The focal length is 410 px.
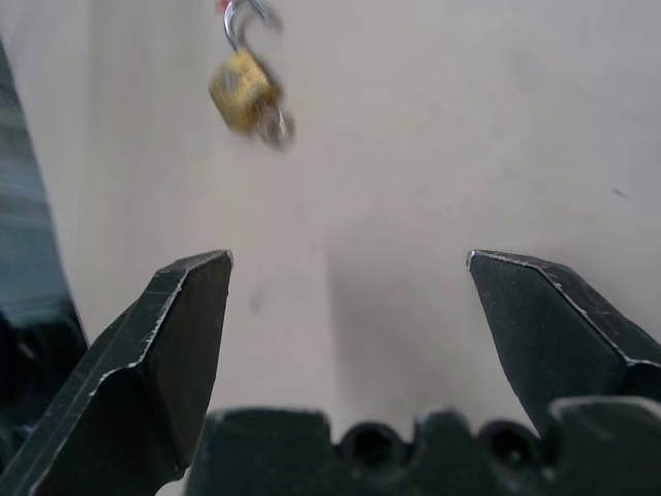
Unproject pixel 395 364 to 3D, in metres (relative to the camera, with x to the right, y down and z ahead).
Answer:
(0.019, 0.034, 0.115)

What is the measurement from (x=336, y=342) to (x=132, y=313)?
0.07 m

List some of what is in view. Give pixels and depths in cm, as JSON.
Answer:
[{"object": "key", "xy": [277, 126], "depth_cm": 14.9}]

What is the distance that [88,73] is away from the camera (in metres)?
0.23

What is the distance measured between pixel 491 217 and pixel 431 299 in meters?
0.03

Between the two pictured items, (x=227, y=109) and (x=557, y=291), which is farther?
(x=227, y=109)

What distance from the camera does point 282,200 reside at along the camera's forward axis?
0.473 ft

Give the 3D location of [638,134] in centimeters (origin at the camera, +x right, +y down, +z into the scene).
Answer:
(6.7, -2.3, 8.7)

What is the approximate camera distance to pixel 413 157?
11.7 cm

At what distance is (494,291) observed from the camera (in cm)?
9.1

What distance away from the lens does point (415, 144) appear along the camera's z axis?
117mm

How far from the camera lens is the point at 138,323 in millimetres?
63

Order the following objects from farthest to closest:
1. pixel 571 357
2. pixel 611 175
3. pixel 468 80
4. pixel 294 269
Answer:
pixel 294 269 > pixel 468 80 > pixel 611 175 > pixel 571 357

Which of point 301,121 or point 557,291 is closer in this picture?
point 557,291

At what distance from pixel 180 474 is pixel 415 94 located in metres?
0.11

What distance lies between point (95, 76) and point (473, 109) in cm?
21.4

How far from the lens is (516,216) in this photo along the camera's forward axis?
3.93 inches

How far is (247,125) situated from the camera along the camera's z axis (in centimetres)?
15.3
